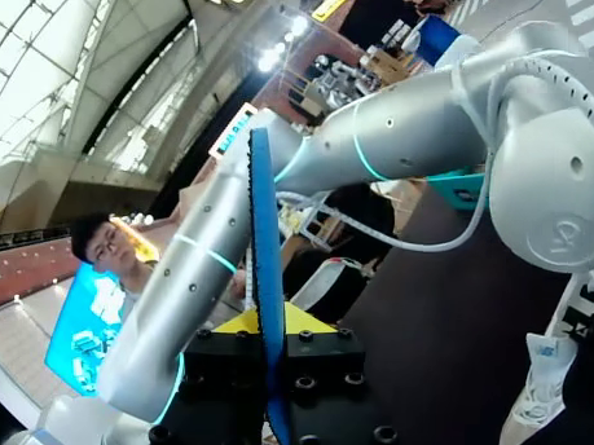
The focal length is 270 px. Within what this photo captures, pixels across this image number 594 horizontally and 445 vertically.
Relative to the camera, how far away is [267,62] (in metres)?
5.910

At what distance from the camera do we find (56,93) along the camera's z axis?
282.6 centimetres

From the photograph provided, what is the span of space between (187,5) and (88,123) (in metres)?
3.402

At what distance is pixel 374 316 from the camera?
798 millimetres

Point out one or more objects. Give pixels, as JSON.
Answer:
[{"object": "thin blade", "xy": [264, 261]}]

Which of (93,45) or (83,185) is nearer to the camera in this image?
(93,45)

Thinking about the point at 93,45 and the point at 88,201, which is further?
the point at 88,201

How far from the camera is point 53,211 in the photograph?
3813 millimetres

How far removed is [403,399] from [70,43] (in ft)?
17.744

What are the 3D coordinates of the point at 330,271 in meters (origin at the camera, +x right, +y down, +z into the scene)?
(0.184, 0.264, 1.462)

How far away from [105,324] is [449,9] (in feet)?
26.161

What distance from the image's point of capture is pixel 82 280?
3.554ft

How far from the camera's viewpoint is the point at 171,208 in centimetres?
691.8

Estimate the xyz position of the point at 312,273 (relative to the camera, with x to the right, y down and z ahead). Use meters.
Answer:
(0.089, 0.288, 1.518)

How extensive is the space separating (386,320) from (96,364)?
156.4 centimetres

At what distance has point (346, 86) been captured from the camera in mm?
4158

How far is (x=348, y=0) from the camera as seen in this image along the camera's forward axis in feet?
15.466

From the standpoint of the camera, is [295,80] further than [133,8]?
Yes
